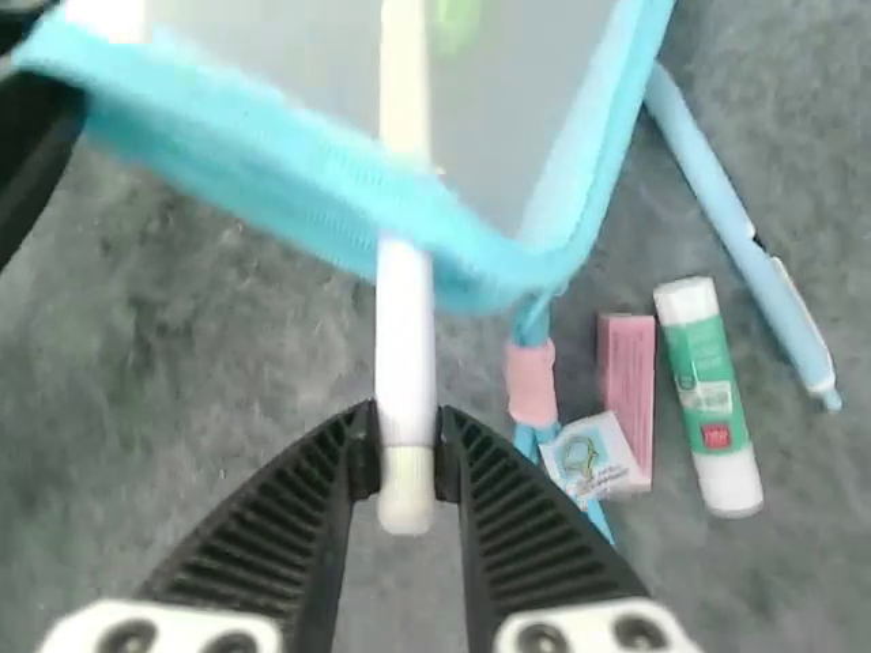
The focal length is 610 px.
- Looking at the picture, what's the actual width of the green-and-white glue stick at column 687, row 306? (Unit: m) A rough figure will do. Answer in a sentence.
- The real-world width of the green-and-white glue stick at column 687, row 306 is close to 0.02 meters.
- So how far away from us is the green-and-white glue stick at column 687, row 306 in this picture? (Unit: m) A rough figure will do. Answer in a sentence.
- The camera is separated from the green-and-white glue stick at column 687, row 306 by 0.21 meters.
- How far is it from the light blue pen at column 764, row 271 over to the pink eraser at column 628, row 336? (Unit: m) A rough figure will do. Answer in a sentence.
- The light blue pen at column 764, row 271 and the pink eraser at column 628, row 336 are 0.05 meters apart.
- Estimate the actual length of the green-and-white glue stick at column 687, row 306. (Unit: m) A rough figure will do. Answer in a sentence.
- From one end to the other, the green-and-white glue stick at column 687, row 306 is roughly 0.08 meters.
